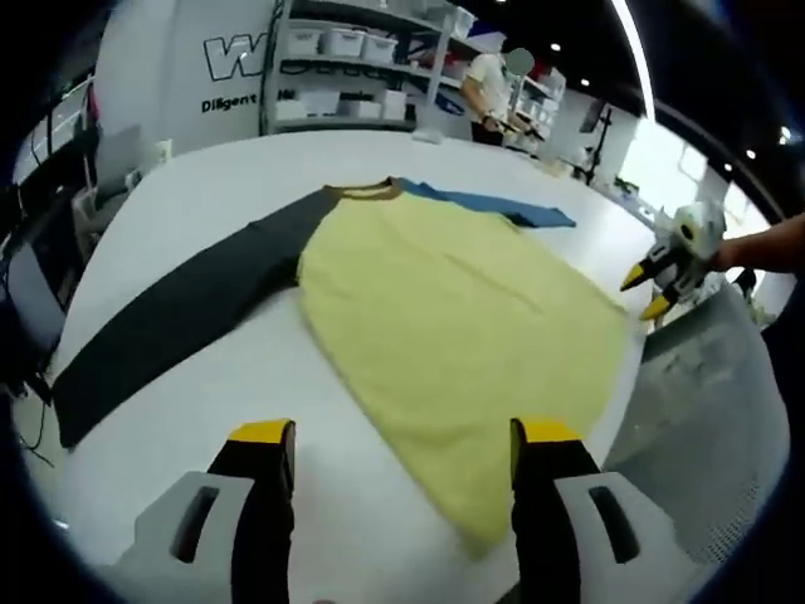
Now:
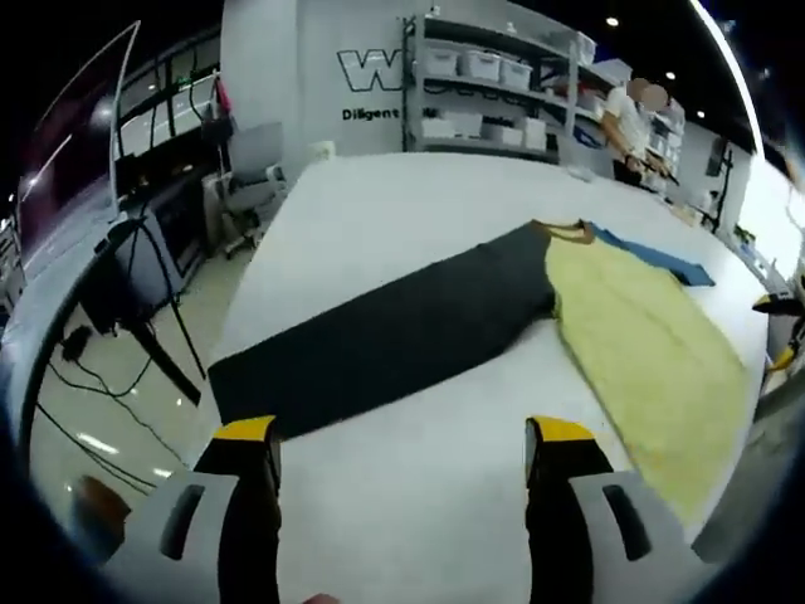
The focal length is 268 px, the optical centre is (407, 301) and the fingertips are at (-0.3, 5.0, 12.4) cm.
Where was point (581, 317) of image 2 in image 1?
[333, 277]
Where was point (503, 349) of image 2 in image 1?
[231, 328]
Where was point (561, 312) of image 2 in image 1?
[301, 276]
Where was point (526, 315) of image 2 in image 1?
[257, 288]
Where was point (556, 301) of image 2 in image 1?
[298, 265]
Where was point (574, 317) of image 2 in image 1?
[318, 278]
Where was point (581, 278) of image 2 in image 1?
[358, 234]
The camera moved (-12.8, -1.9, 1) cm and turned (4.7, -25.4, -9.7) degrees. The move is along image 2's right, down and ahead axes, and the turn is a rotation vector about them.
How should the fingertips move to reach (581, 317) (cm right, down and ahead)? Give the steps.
Same point in image 1: (333, 277)
Lens distortion: too large to triangulate
Estimated depth ≈ 22.1 cm
Right of the camera ≈ 17.0 cm
Down from the camera ≈ 1.6 cm
From the fingertips = (right, down, depth) − fingertips = (17.0, 1.6, 22.1) − (-0.3, 5.0, 12.4) = (17.3, -3.4, 9.7) cm
Would the fingertips close on that exact spot? no
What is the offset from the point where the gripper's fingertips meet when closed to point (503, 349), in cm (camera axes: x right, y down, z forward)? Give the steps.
Same point in image 1: (231, 328)
Lens distortion: too large to triangulate
Estimated depth ≈ 20.3 cm
Right of the camera ≈ 7.7 cm
Down from the camera ≈ 3.8 cm
From the fingertips = (right, down, depth) − fingertips = (7.7, 3.8, 20.3) − (-0.3, 5.0, 12.4) = (8.0, -1.2, 7.9) cm
Would the fingertips close on that exact spot? no
